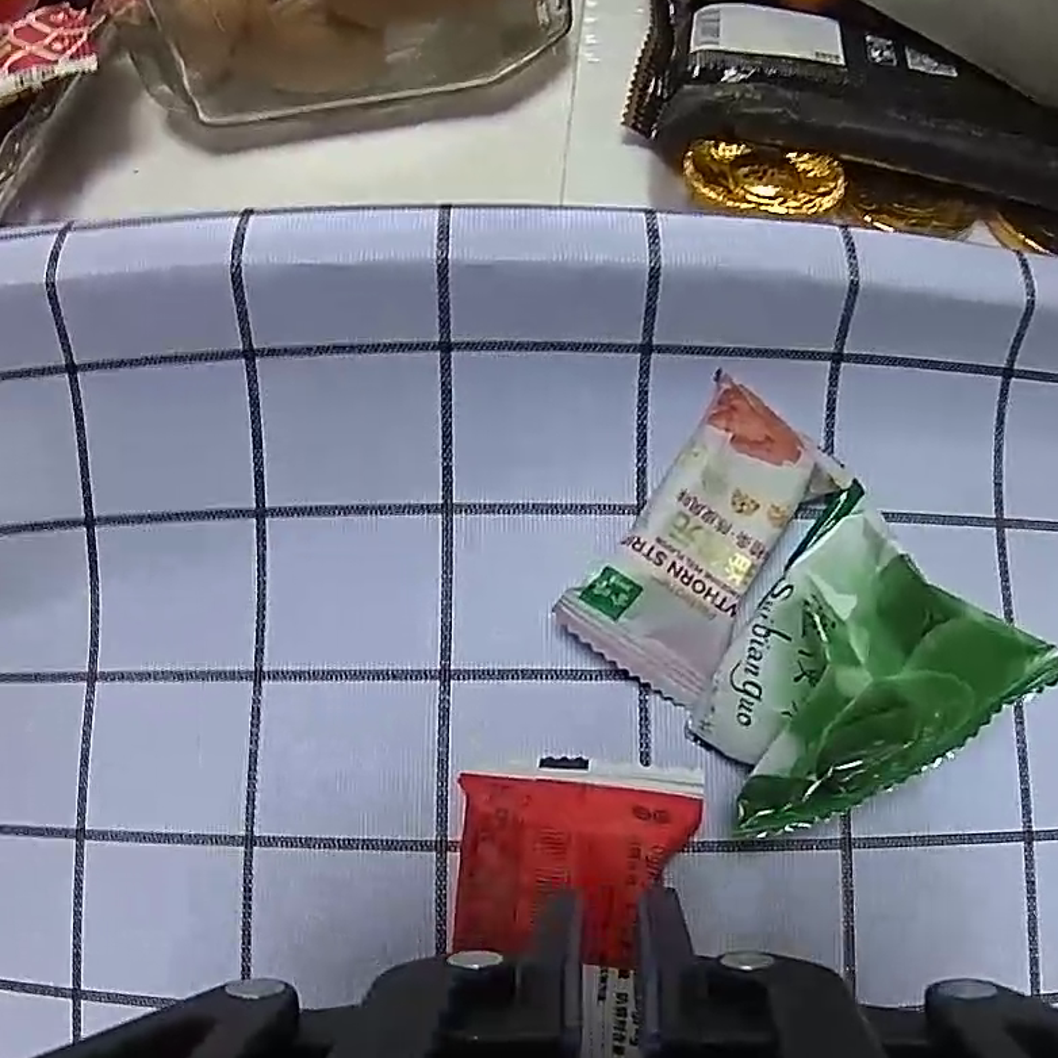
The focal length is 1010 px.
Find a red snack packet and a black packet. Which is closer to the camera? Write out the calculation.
Red snack packet: pixel (598, 831), depth ~ 18.6 cm
Black packet: pixel (748, 73), depth ~ 20.7 cm
Comparison: 18.6 < 20.7
Closer: red snack packet
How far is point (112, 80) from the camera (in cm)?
24.6
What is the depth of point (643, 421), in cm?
20.3
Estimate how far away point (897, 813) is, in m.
0.196
